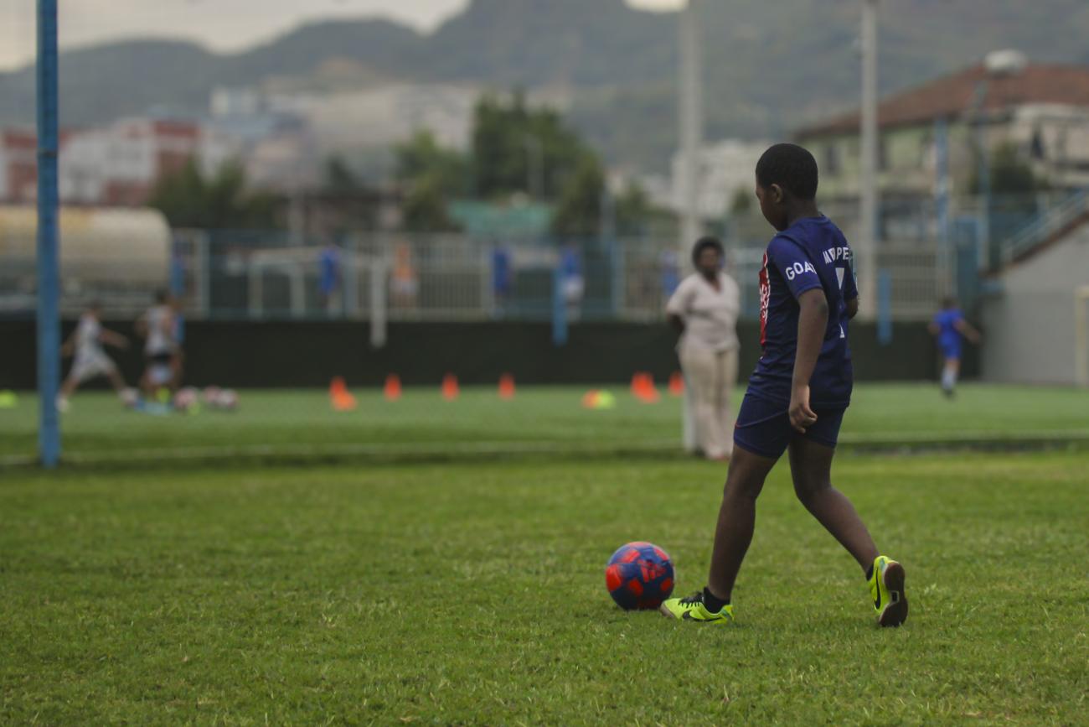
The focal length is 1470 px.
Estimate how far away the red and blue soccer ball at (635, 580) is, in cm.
608.2
